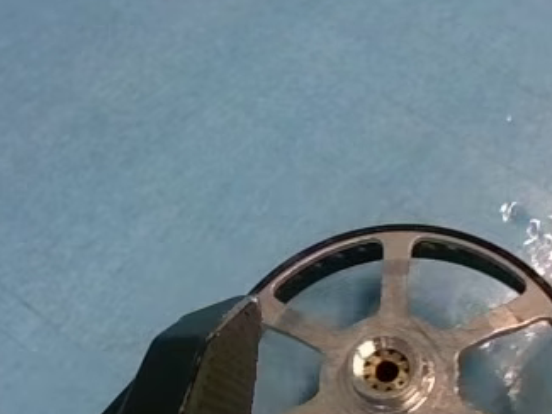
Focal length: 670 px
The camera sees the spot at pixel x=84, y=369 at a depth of 176 mm.
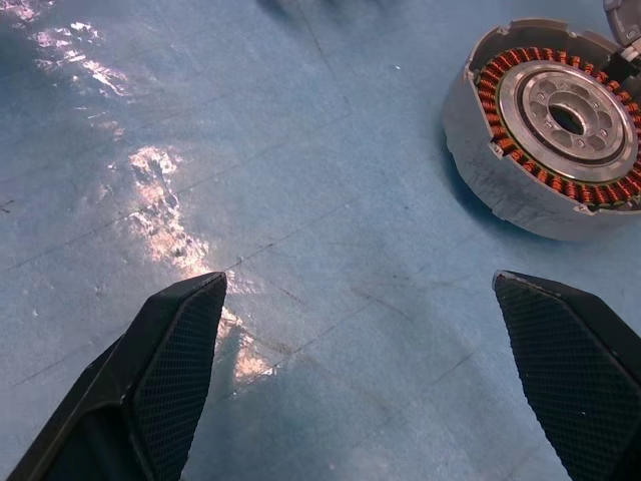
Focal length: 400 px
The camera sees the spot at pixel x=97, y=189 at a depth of 142 mm.
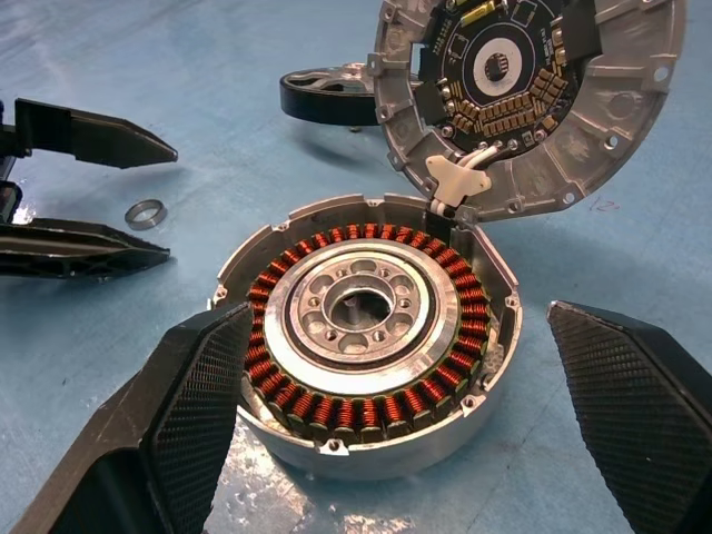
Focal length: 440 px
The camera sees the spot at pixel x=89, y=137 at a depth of 230 mm.
